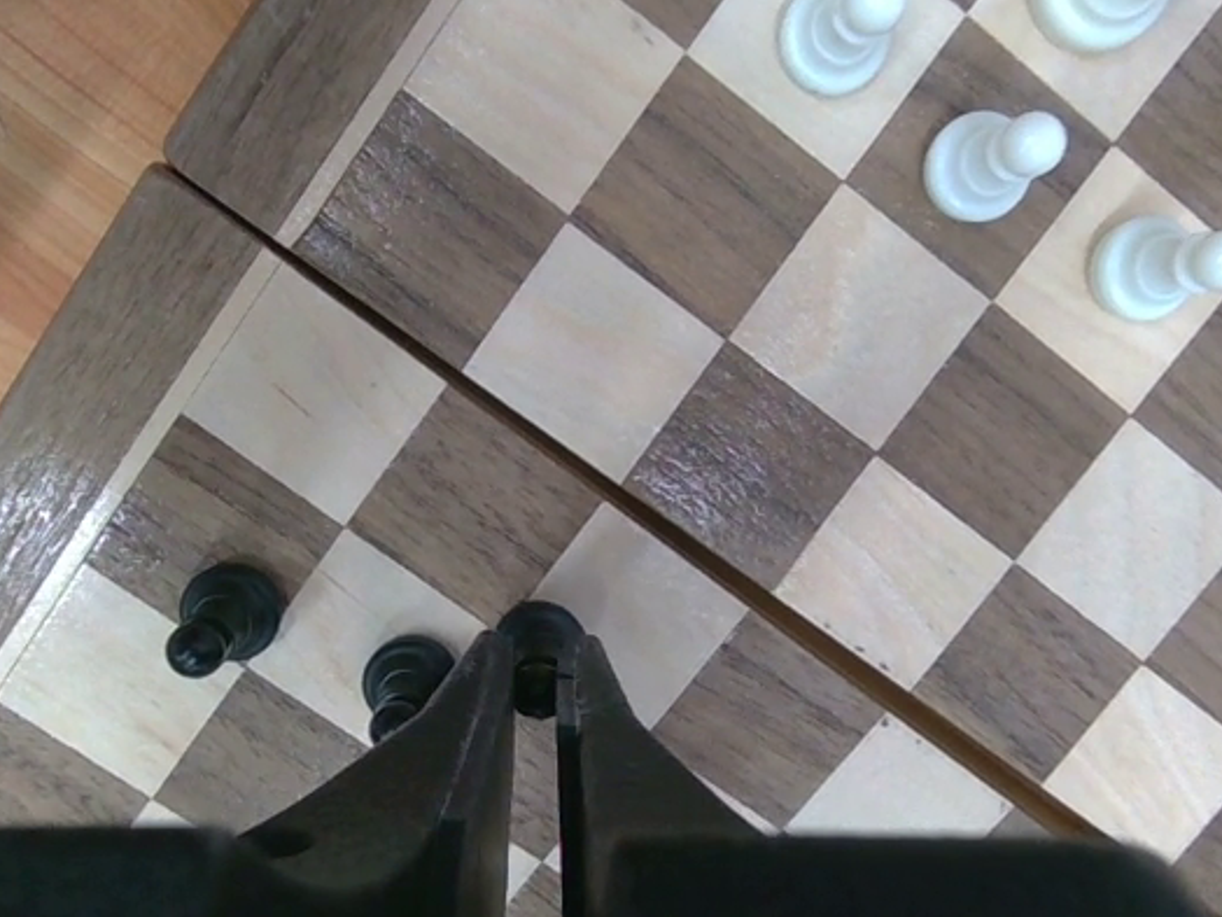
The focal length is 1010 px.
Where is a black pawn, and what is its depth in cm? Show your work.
Location: (229, 603)
Endpoints: (180, 609), (271, 638)
Apparent size = √((271 − 180)² + (638 − 609)²) = 96 px
Actual size ≈ 1.4 cm
Distance from the camera = focal length × actual size / apparent size = 1010 × 1.4 / 96 = 14.7 cm
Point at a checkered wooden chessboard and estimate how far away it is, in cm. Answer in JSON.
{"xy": [971, 460], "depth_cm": 16.2}
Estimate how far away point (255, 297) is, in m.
0.152
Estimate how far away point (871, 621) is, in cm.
16.7
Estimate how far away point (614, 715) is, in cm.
10.7
